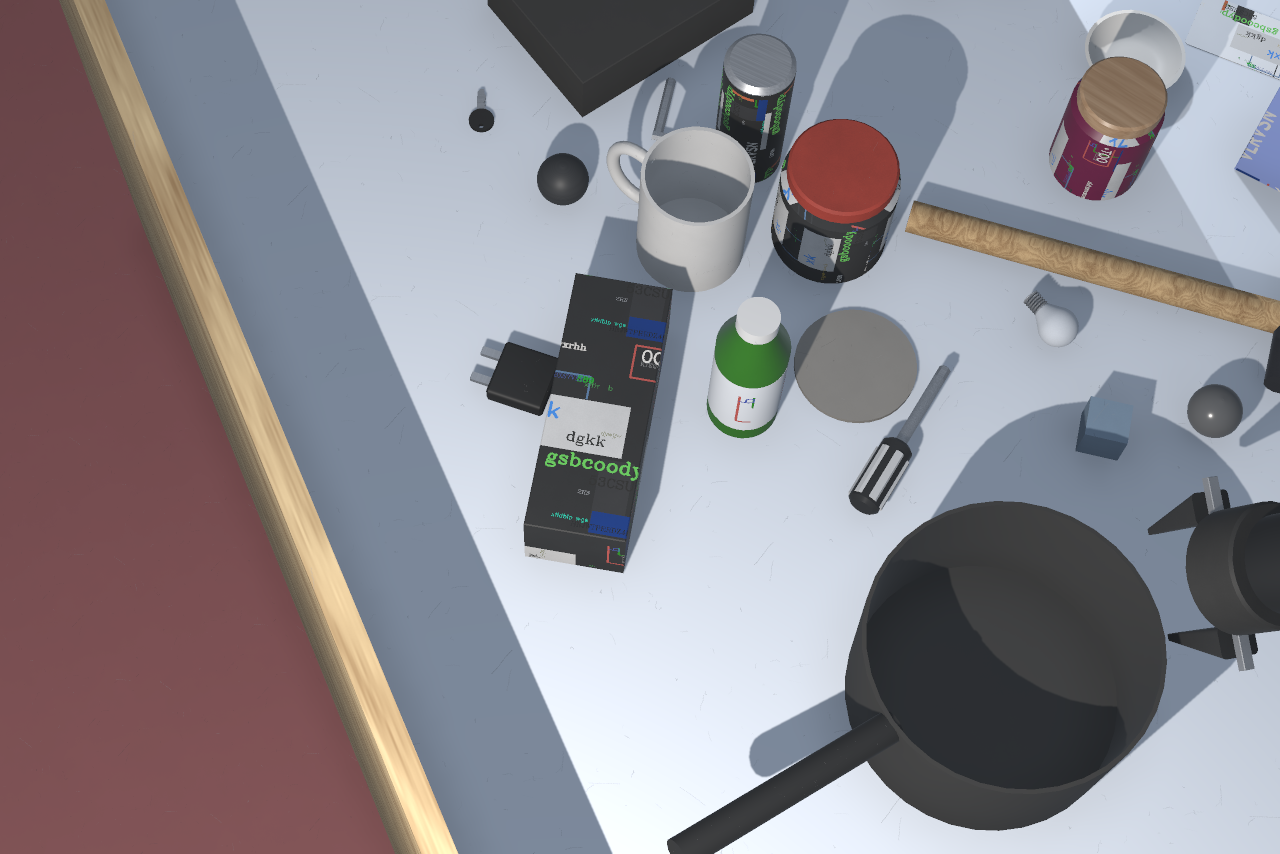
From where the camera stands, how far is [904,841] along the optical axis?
1.453m

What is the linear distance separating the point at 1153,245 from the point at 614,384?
44.9 cm

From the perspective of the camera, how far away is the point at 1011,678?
149.8 cm

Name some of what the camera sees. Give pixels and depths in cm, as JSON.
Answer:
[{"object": "cube", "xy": [1104, 428], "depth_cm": 154.7}, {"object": "ball", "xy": [562, 179], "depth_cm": 160.9}]

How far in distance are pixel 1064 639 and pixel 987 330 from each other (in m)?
0.248

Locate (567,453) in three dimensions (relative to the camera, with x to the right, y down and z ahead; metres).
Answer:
(-0.051, 0.019, 1.490)

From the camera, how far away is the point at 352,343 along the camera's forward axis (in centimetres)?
158.9

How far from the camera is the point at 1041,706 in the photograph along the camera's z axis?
4.889ft

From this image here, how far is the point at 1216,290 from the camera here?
5.259 feet

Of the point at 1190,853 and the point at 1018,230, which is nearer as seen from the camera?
the point at 1190,853

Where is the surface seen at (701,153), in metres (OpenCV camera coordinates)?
(0.046, -0.203, 1.583)

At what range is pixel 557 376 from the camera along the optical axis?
1.513 meters

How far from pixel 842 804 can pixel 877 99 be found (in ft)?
1.866

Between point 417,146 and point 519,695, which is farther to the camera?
point 417,146

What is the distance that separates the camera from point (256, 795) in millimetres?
2264

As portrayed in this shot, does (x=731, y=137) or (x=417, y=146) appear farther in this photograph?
(x=417, y=146)

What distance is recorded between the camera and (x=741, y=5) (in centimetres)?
169.6

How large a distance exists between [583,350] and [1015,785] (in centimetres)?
42.8
